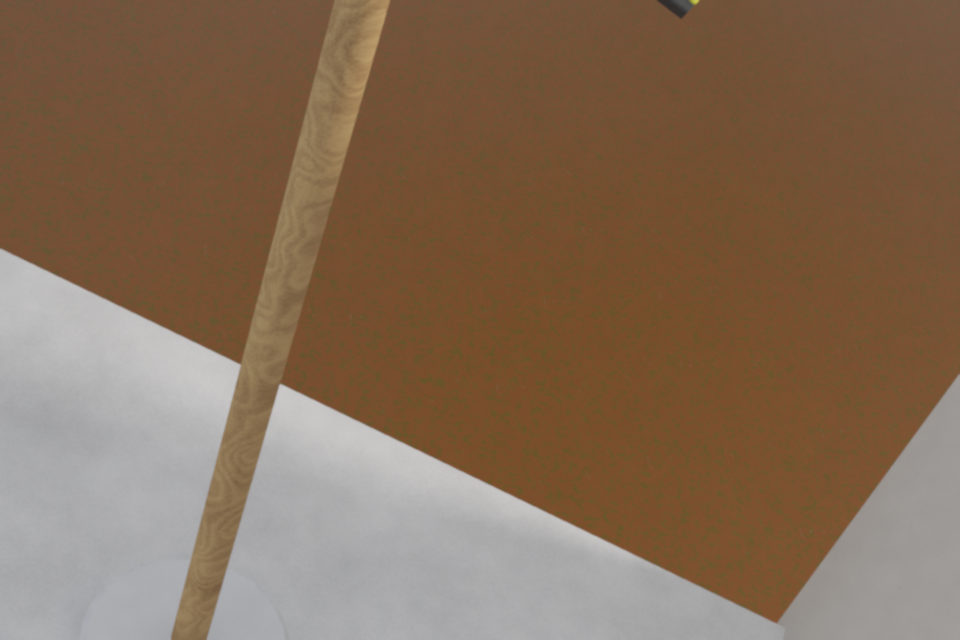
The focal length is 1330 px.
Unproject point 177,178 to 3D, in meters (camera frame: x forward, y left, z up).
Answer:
(1.960, 0.446, 0.209)

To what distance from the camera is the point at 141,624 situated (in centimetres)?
41.6

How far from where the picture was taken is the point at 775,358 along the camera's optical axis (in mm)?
2073

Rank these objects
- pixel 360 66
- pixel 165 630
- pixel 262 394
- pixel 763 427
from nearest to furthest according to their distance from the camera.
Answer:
pixel 360 66
pixel 262 394
pixel 165 630
pixel 763 427

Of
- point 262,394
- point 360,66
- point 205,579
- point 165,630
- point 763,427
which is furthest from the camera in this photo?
point 763,427

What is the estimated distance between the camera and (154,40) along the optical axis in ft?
7.280

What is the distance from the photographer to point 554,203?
7.264 ft

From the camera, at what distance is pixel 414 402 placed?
5.758ft

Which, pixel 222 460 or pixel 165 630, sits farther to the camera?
pixel 165 630

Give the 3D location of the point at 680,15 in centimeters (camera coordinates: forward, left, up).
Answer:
(61.2, -9.2, 14.0)

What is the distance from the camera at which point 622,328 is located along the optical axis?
6.603 ft

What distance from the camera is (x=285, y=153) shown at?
2.089 meters

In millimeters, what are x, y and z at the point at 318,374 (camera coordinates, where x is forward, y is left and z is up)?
(1740, 211, -71)

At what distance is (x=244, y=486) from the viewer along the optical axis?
1.200ft

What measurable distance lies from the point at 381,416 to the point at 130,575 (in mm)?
1290

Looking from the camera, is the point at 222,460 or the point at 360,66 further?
the point at 222,460

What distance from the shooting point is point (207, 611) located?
15.78 inches

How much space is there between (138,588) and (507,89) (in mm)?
2097

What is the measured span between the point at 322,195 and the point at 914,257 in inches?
90.44

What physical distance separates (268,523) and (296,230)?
19.0 centimetres

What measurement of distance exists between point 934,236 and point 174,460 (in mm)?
2274

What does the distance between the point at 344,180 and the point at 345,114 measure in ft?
5.945

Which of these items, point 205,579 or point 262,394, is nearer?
point 262,394
